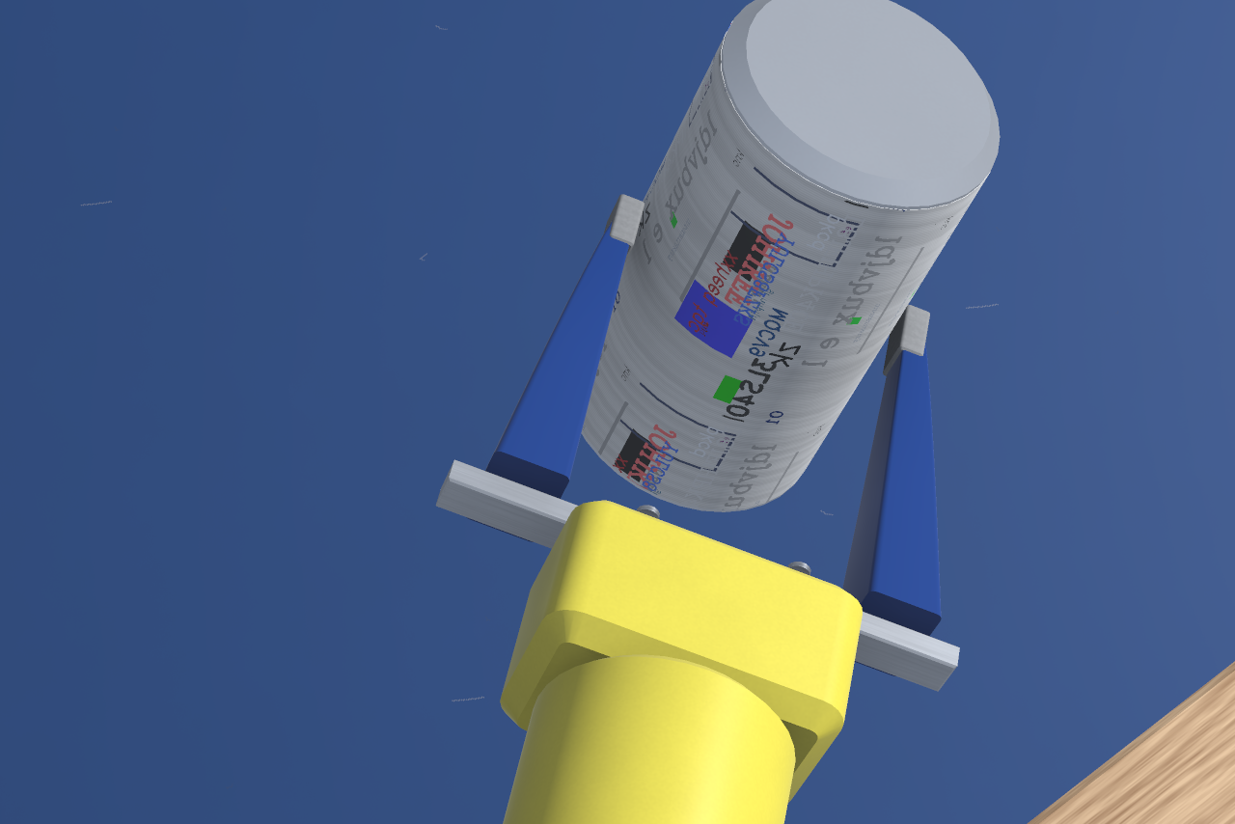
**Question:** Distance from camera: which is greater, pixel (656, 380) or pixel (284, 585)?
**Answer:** Pixel (284, 585)

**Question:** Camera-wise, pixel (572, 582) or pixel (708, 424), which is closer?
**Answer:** Pixel (572, 582)

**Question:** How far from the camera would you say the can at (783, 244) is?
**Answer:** 63.4 cm

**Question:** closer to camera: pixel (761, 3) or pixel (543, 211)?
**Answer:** Pixel (761, 3)

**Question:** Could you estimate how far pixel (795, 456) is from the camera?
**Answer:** 69.8 cm

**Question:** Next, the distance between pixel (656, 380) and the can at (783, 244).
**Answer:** 6.0 cm

